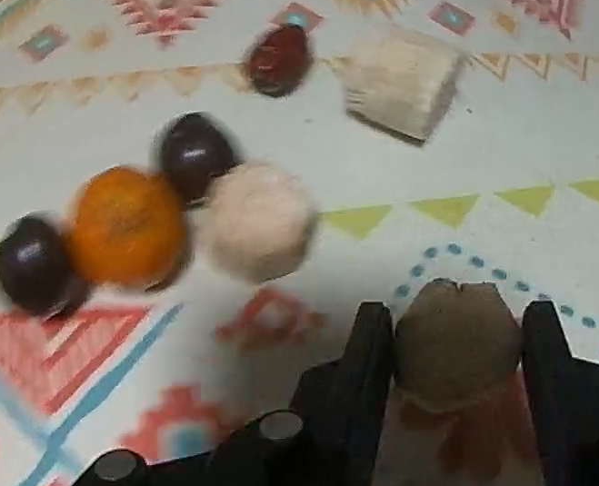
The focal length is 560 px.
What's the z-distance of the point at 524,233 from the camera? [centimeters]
~17.4 cm.
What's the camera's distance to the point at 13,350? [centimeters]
~15.1 cm.
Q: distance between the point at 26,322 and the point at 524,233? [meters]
~0.162 m.
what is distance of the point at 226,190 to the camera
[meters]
~0.156 m.
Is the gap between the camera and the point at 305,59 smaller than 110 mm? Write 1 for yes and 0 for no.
0
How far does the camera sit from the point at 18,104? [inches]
~7.7 in.
